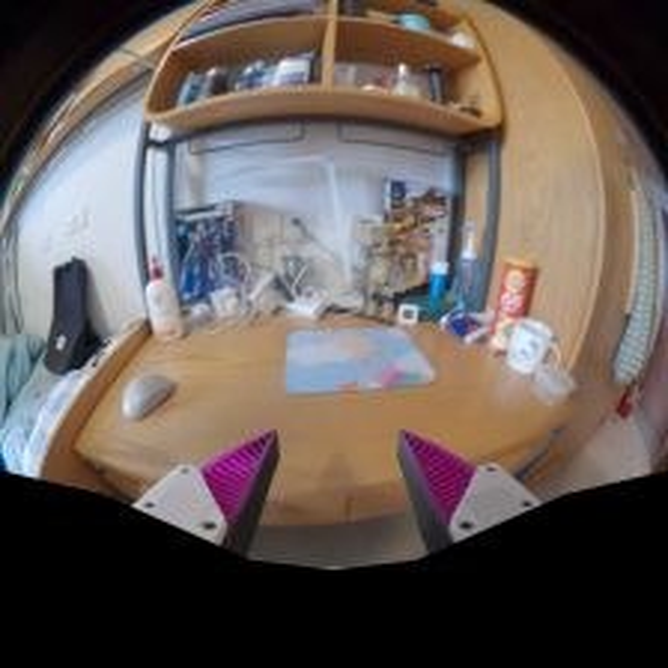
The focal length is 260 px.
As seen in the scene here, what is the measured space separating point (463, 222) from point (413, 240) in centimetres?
19.6

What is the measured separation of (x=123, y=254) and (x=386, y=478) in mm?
1011

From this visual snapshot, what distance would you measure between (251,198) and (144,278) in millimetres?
376

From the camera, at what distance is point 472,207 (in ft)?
2.06

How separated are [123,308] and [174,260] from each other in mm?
368

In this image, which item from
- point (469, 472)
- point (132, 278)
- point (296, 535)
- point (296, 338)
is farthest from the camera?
point (296, 535)

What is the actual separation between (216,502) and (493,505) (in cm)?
10.2

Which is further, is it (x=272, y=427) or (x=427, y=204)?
(x=427, y=204)

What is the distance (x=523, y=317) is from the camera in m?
0.47

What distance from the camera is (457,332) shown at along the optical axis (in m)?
0.57

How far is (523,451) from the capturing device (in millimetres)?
286

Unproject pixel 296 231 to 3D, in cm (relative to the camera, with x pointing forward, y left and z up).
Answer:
(71.4, 11.0, 29.6)

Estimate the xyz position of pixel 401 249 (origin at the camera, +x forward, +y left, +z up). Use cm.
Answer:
(70.2, -19.0, 24.0)

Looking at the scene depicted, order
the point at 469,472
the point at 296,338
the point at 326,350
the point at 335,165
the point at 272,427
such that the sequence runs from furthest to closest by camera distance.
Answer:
the point at 335,165 > the point at 296,338 > the point at 326,350 > the point at 272,427 > the point at 469,472

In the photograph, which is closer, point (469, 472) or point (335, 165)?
point (469, 472)

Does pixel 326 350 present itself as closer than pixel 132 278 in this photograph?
Yes

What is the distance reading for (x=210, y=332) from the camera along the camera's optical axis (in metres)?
0.57

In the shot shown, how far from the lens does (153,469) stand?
235mm

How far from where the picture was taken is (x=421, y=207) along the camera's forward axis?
64.6cm

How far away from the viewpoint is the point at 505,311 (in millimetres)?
467

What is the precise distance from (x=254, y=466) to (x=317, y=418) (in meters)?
0.25

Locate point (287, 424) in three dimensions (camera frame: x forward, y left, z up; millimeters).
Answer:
(337, 64, -125)

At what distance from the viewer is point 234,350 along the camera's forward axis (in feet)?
1.68
